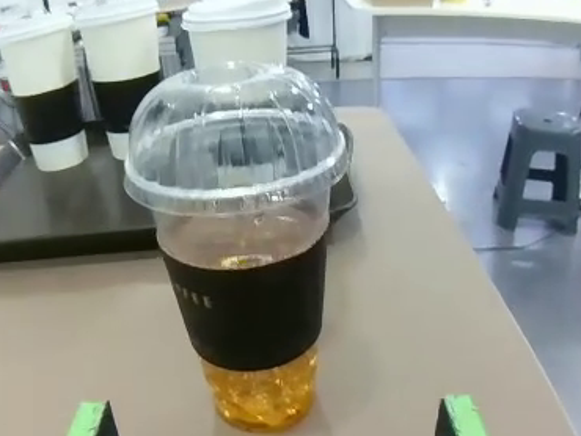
[INFO] camera-to-surface at x=357, y=209 distance: 489 mm.
[INFO] range to the surface at x=129, y=71: 557 mm.
[INFO] sensor-to-surface at x=412, y=55 distance: 4232 mm.
